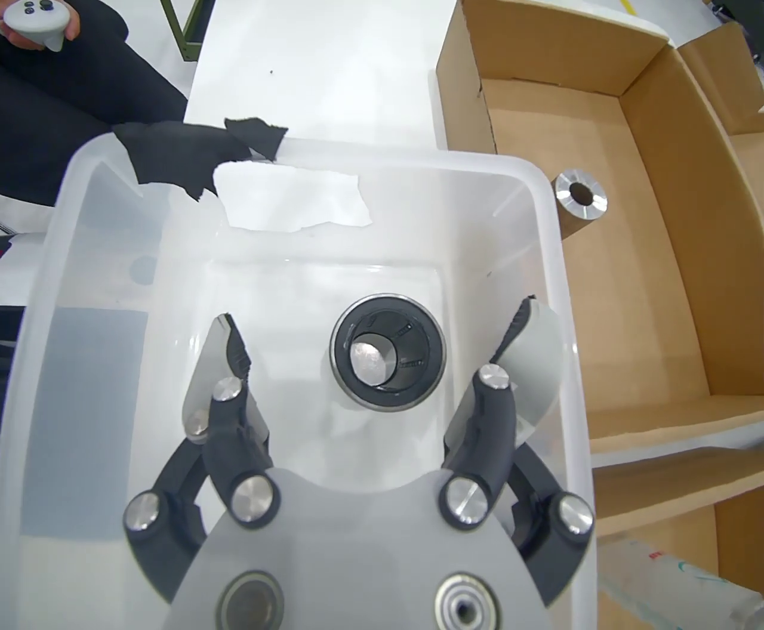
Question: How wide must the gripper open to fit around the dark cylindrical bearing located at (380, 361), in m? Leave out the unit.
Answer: 0.050

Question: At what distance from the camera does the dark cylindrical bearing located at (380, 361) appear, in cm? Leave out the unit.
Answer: 18.7

